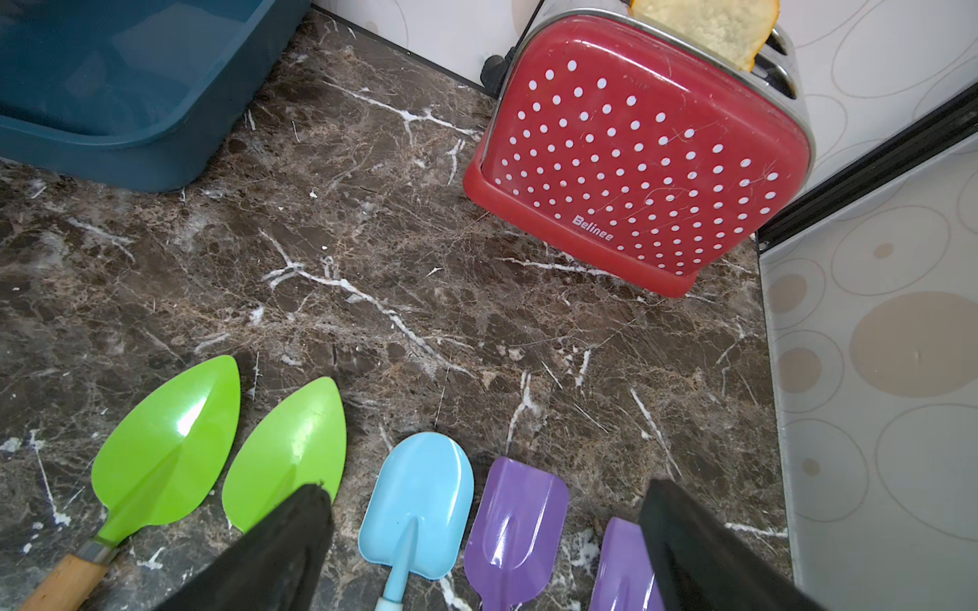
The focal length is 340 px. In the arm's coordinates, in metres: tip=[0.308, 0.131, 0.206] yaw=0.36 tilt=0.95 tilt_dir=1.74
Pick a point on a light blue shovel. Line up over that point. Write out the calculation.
Light blue shovel: pixel (422, 492)
Spot straight below the gripper: (423, 491)
Offset right in the image ≈ -0.001 m
Offset up in the image ≈ -0.001 m
Image right, in the arm's axes = (cos(yaw), sin(yaw)) = (cos(0.36), sin(0.36)) = (0.936, 0.352)
Image up, in the arm's axes = (-sin(yaw), cos(yaw)) = (-0.352, 0.936)
Move = offset right · image right + offset up · image up = -0.001 · (0.936, 0.352) + (-0.001) · (-0.352, 0.936) = (-0.001, -0.001) m
Target = tip + move = (0.308, 0.131) + (-0.001, -0.001) = (0.307, 0.130) m
Length of the move = √((-0.001)² + (-0.001)²) = 0.001 m
Lined up before the move (within 0.02 m)? 0.001 < 0.02, so yes
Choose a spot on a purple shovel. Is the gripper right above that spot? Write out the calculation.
Purple shovel: pixel (515, 514)
Spot straight below the gripper: (423, 491)
Offset right in the image ≈ 0.070 m
Offset up in the image ≈ -0.013 m
Image right, in the arm's axes = (cos(yaw), sin(yaw)) = (cos(0.36), sin(0.36)) = (0.936, 0.352)
Image up, in the arm's axes = (-sin(yaw), cos(yaw)) = (-0.352, 0.936)
Move = offset right · image right + offset up · image up = 0.070 · (0.936, 0.352) + (-0.013) · (-0.352, 0.936) = (0.070, 0.012) m
Target = tip + move = (0.308, 0.131) + (0.070, 0.012) = (0.378, 0.143) m
Length of the move = √(0.070² + 0.012²) = 0.071 m
Lined up (within 0.02 m)? 0.071 ≥ 0.02, so no
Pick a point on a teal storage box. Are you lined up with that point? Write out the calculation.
Teal storage box: pixel (106, 154)
Spot straight below the gripper: (423, 491)
Offset right in the image ≈ -0.242 m
Offset up in the image ≈ 0.192 m
Image right, in the arm's axes = (cos(yaw), sin(yaw)) = (cos(0.36), sin(0.36)) = (0.936, 0.352)
Image up, in the arm's axes = (-sin(yaw), cos(yaw)) = (-0.352, 0.936)
Move = offset right · image right + offset up · image up = -0.242 · (0.936, 0.352) + 0.192 · (-0.352, 0.936) = (-0.294, 0.095) m
Target = tip + move = (0.308, 0.131) + (-0.294, 0.095) = (0.014, 0.226) m
Length of the move = √((-0.294)² + 0.095²) = 0.309 m
Lined up (within 0.02 m)? 0.309 ≥ 0.02, so no
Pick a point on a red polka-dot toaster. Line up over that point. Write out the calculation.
Red polka-dot toaster: pixel (635, 168)
Spot straight below the gripper: (423, 491)
Offset right in the image ≈ 0.140 m
Offset up in the image ≈ 0.223 m
Image right, in the arm's axes = (cos(yaw), sin(yaw)) = (cos(0.36), sin(0.36)) = (0.936, 0.352)
Image up, in the arm's axes = (-sin(yaw), cos(yaw)) = (-0.352, 0.936)
Move = offset right · image right + offset up · image up = 0.140 · (0.936, 0.352) + 0.223 · (-0.352, 0.936) = (0.053, 0.258) m
Target = tip + move = (0.308, 0.131) + (0.053, 0.258) = (0.361, 0.389) m
Length of the move = √(0.053² + 0.258²) = 0.263 m
Lined up before the move (within 0.02 m)? 0.263 ≥ 0.02, so no
